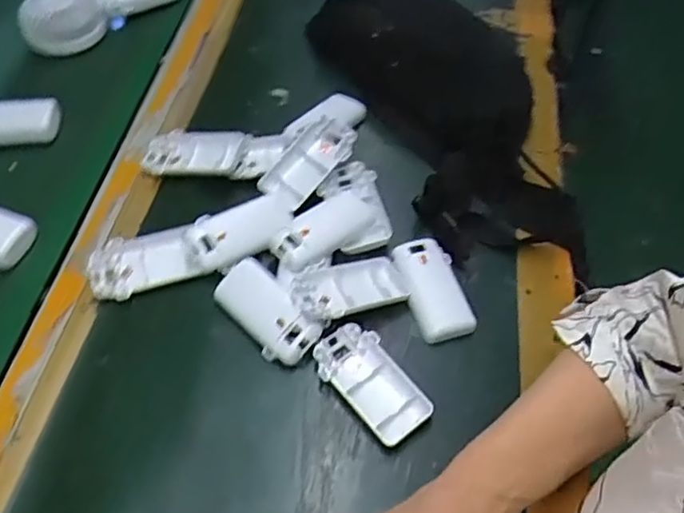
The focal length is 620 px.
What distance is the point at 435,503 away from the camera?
337 millimetres

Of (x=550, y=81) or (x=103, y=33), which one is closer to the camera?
(x=550, y=81)

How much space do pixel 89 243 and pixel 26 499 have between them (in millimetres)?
229

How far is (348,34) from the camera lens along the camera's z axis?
2.352 ft

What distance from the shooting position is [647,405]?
395 mm

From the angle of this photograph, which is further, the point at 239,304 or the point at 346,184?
the point at 346,184

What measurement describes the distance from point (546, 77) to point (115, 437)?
22.26 inches

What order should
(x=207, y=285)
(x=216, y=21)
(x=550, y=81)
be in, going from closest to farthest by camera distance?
(x=207, y=285) < (x=550, y=81) < (x=216, y=21)

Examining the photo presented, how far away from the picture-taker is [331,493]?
1.406 feet

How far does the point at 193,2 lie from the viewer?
0.794m

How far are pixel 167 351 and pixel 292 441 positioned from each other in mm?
124

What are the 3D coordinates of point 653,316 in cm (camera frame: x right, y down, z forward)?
(19.9, 3.9, 39.9)

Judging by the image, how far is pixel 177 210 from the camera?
620 mm

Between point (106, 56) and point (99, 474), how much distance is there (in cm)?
53.7

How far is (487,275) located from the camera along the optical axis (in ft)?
1.760

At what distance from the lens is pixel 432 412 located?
45.1cm

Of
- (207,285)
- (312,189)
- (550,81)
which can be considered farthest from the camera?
(550,81)

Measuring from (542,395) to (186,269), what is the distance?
30.0 cm

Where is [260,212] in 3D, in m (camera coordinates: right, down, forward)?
(-0.074, -0.040, 0.561)

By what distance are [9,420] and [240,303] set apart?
7.38 inches

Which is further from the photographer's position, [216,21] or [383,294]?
[216,21]

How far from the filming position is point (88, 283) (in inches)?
20.42

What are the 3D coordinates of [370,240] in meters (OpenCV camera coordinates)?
(0.025, -0.014, 0.549)
